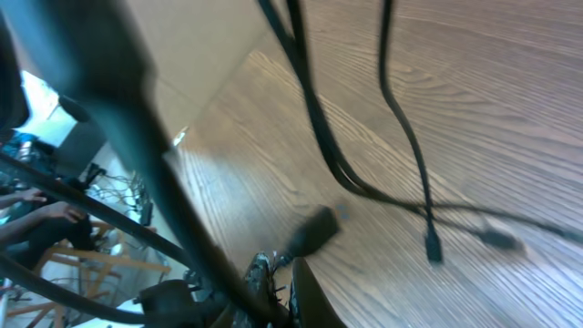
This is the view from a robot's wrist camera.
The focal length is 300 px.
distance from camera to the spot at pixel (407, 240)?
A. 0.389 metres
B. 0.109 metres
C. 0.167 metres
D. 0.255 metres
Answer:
A
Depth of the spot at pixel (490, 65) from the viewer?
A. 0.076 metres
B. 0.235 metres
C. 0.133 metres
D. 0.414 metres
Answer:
D
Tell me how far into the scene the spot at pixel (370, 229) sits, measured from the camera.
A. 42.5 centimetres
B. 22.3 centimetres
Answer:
A
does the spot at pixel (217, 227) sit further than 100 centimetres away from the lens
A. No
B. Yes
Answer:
A
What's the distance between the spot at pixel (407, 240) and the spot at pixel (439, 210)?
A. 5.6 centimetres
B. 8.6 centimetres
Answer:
A
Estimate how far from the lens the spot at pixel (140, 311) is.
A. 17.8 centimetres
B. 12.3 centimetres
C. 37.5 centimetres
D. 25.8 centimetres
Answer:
C
